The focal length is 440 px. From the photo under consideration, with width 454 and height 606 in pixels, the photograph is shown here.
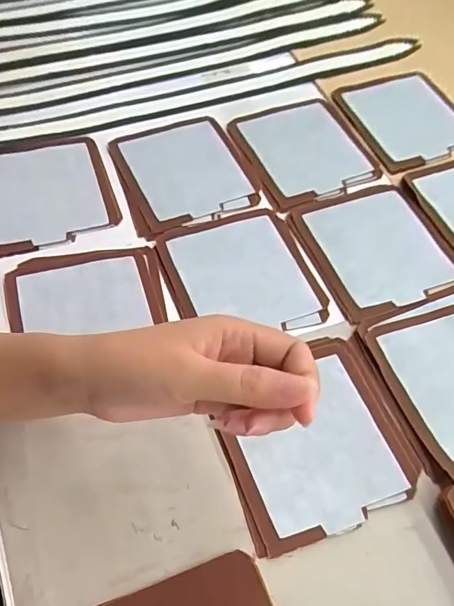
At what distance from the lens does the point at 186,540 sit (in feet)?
0.93

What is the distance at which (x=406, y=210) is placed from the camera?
47.9 centimetres

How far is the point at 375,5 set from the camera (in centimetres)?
64.0

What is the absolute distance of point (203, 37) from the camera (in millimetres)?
565

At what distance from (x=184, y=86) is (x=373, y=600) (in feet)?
1.73

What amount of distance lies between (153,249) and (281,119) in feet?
0.72

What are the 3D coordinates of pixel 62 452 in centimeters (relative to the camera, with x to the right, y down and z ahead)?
(-12.3, 11.2, 29.7)

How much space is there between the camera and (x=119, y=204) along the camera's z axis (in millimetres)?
433

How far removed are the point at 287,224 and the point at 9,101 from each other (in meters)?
0.33

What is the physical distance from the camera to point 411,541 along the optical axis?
0.30 metres

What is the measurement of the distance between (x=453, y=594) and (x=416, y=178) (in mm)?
377

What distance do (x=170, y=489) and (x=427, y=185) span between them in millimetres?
394

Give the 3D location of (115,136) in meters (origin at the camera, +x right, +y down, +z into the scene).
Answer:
(-0.123, -0.173, 0.488)

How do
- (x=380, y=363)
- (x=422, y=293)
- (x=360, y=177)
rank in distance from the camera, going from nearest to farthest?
(x=380, y=363)
(x=422, y=293)
(x=360, y=177)

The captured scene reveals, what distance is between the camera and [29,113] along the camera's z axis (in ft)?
1.56

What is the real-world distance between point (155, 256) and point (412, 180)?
27.4 cm

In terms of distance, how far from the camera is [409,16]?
2.075 ft

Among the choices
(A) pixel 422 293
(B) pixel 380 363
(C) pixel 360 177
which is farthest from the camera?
(C) pixel 360 177

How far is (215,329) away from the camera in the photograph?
0.23 m

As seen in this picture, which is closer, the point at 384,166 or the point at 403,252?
the point at 403,252

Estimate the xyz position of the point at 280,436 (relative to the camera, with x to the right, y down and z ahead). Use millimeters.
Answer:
(39, 104, 329)

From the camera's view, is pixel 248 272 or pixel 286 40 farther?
pixel 286 40

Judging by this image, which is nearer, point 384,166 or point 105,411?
point 105,411
